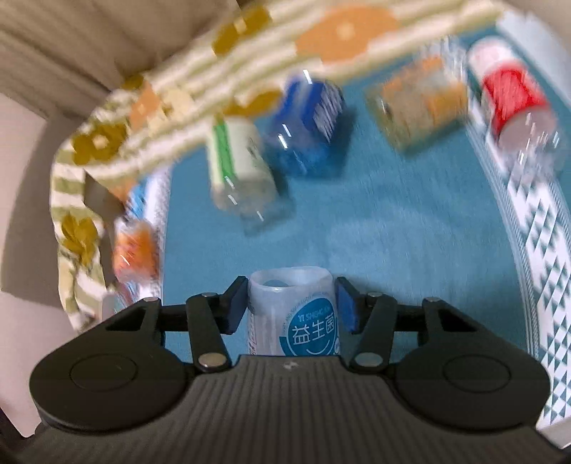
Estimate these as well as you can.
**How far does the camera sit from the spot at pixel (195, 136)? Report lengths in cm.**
71.3 centimetres

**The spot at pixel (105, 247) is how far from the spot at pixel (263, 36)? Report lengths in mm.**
898 millimetres

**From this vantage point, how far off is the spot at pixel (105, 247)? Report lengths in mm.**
787 millimetres

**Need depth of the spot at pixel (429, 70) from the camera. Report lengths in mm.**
166 millimetres

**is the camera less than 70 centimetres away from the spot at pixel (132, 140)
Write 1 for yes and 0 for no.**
0

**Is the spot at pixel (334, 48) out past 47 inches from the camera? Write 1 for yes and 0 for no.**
0

